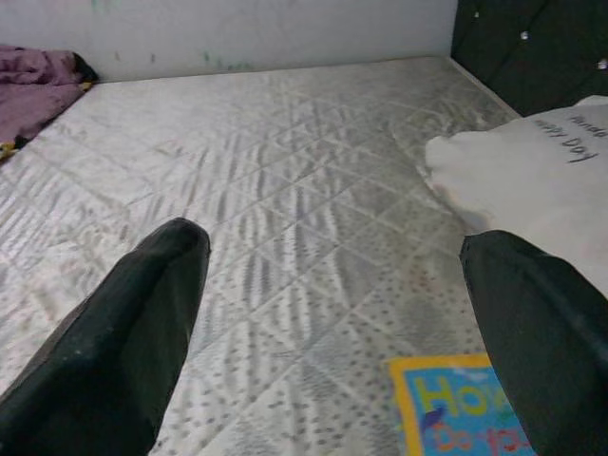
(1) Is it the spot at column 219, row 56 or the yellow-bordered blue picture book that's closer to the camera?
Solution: the yellow-bordered blue picture book
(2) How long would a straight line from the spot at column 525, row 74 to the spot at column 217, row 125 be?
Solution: 77.2 cm
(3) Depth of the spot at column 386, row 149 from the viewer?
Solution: 88.3 cm
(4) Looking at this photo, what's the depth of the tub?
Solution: I'd need a view that shows the tub, and this one doesn't.
